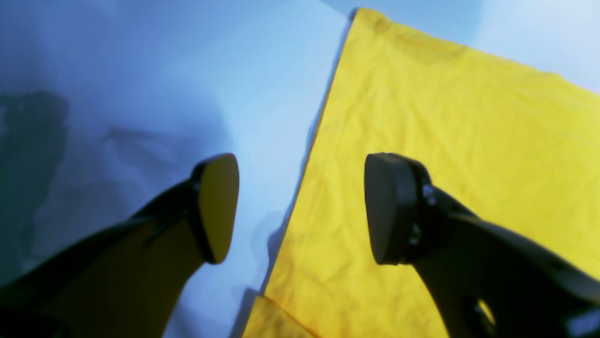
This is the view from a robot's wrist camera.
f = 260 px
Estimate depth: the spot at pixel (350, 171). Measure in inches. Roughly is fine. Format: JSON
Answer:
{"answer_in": 9}
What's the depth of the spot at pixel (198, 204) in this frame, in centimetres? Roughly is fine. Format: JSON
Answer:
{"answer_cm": 8}
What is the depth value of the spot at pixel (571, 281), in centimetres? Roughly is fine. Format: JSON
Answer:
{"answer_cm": 4}
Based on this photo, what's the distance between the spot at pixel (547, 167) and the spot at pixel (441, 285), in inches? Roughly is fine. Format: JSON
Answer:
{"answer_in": 10}
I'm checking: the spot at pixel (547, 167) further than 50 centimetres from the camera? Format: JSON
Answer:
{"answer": false}
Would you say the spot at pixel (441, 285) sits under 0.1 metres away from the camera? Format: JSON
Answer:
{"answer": true}
